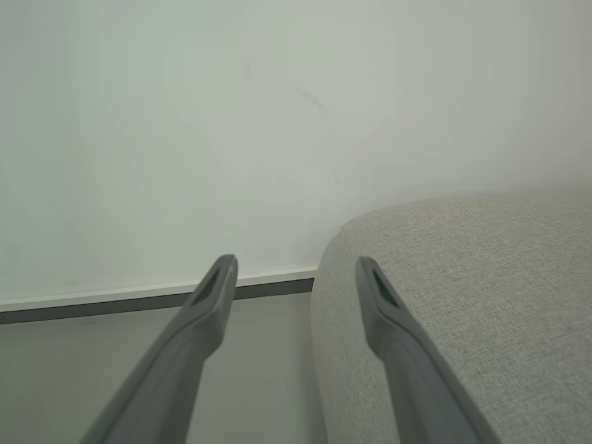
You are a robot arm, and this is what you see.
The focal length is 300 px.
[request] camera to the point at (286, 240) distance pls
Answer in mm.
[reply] ~646 mm.
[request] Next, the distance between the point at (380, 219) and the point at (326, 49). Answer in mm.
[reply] ~300 mm.
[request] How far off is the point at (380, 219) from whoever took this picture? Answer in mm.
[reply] ~337 mm.
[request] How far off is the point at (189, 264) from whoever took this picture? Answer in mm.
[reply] ~654 mm.
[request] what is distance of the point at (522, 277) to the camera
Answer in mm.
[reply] ~214 mm.
